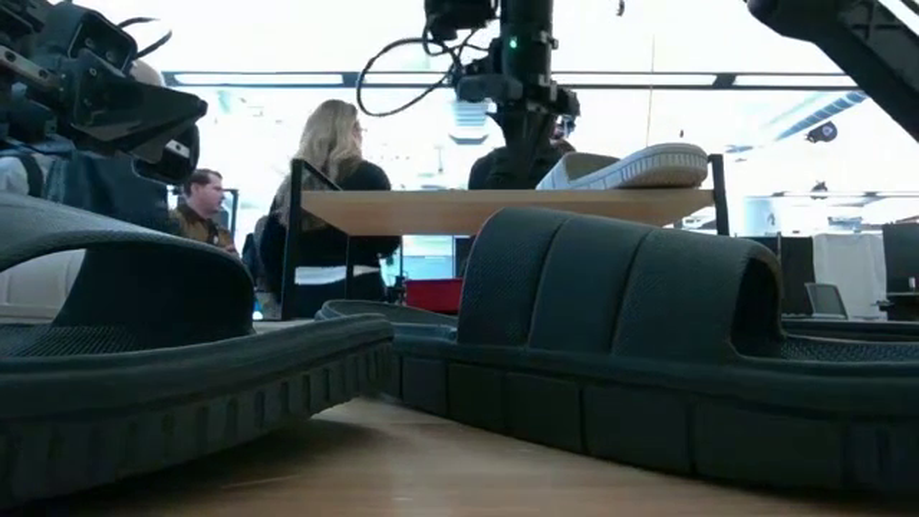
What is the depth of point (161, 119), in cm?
34.6
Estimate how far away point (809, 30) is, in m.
0.43
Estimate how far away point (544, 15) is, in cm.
47.3
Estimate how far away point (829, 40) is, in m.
0.42
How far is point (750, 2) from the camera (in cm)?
46.4
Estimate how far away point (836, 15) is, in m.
0.40
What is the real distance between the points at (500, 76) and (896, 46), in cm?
32.7
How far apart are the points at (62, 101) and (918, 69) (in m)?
0.65
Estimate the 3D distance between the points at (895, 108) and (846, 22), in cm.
8.6
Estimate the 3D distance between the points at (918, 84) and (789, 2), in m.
0.12
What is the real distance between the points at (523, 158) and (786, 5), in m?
0.27
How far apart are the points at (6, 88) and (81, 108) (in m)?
0.04
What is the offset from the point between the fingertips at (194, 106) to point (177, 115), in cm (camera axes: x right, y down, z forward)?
-1.1, 0.7, -0.3
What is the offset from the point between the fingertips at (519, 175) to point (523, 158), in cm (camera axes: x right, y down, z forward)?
0.2, -1.6, -1.8
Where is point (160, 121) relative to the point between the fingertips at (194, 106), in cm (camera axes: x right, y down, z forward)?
-2.3, 1.2, -0.4
